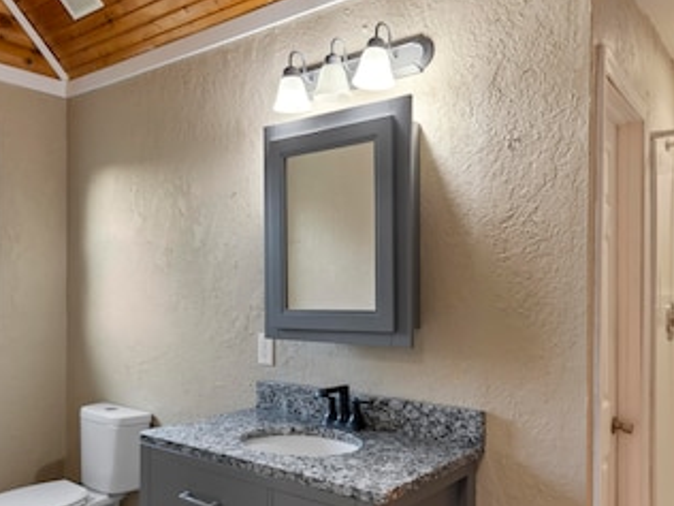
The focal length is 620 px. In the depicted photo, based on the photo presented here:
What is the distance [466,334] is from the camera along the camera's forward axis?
1.82 metres

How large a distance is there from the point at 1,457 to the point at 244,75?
208 centimetres

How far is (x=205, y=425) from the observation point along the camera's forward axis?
2001 mm

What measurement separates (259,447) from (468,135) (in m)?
1.14

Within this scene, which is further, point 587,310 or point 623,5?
point 623,5

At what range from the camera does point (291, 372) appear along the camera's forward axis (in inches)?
88.0

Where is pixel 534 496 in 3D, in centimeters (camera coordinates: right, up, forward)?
(54, -67, 168)

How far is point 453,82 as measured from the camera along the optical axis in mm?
1891

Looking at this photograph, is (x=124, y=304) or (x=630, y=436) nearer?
(x=630, y=436)

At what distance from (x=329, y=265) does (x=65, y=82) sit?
78.4 inches

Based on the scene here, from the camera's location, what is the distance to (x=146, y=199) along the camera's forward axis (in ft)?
9.19

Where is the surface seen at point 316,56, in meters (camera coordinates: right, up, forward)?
(-0.07, 0.68, 2.22)

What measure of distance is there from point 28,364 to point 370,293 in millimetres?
1975

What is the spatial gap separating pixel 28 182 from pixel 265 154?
1.50 m

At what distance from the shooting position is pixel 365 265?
1943 mm

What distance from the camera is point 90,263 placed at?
10.0 feet

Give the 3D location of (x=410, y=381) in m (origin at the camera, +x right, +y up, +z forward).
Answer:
(0.23, -0.40, 1.93)

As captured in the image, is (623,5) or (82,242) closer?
(623,5)

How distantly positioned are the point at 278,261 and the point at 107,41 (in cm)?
147

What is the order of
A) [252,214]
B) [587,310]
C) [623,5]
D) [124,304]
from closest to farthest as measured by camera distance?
[587,310]
[623,5]
[252,214]
[124,304]

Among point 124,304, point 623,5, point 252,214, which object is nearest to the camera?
point 623,5

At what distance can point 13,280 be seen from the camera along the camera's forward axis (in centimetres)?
297

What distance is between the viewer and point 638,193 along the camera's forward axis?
219 cm
